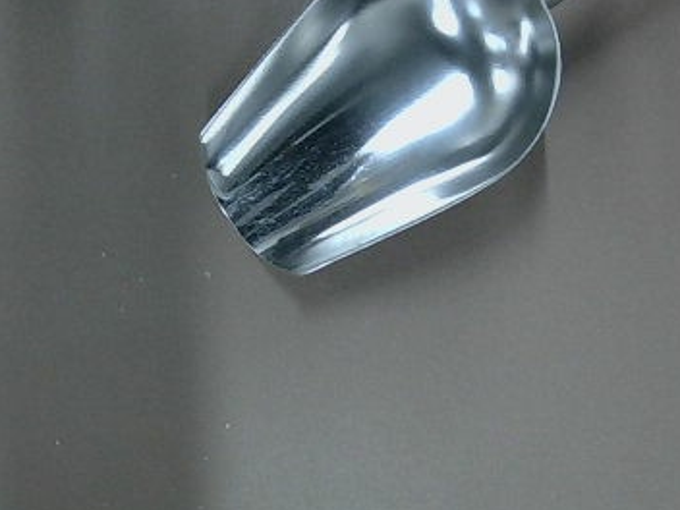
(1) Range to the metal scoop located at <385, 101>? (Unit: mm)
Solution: 350 millimeters
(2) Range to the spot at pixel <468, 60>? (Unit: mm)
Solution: 347 millimeters
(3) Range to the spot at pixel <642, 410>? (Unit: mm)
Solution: 367 millimeters
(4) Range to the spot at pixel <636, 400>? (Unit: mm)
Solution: 368 millimeters
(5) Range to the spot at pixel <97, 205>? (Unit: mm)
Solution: 374 millimeters
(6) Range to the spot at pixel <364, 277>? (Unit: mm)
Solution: 371 millimeters
